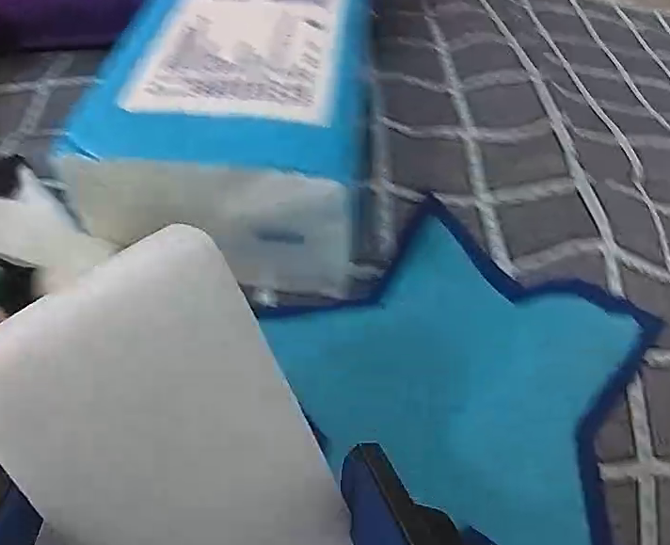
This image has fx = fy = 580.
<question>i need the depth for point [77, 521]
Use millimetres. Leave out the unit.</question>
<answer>86</answer>
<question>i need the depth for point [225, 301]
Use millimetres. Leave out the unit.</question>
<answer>93</answer>
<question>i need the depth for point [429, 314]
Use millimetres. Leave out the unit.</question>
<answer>190</answer>
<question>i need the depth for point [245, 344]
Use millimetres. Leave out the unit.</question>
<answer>95</answer>
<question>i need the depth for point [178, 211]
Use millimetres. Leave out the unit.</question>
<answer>169</answer>
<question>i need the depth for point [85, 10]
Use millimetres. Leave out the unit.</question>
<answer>271</answer>
